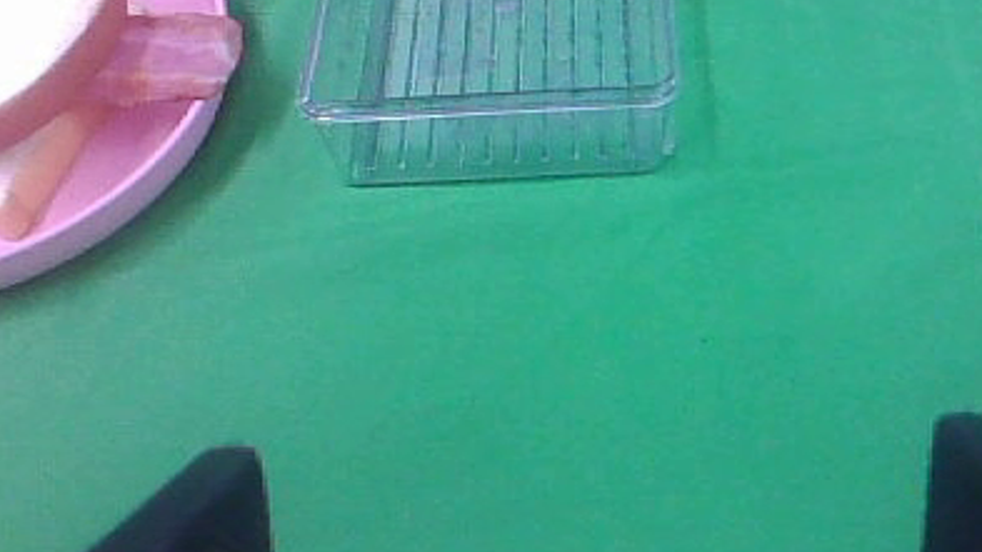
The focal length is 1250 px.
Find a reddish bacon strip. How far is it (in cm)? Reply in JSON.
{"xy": [171, 53], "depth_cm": 46.7}
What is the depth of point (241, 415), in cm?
40.6
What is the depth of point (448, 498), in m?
0.382
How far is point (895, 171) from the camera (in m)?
0.454
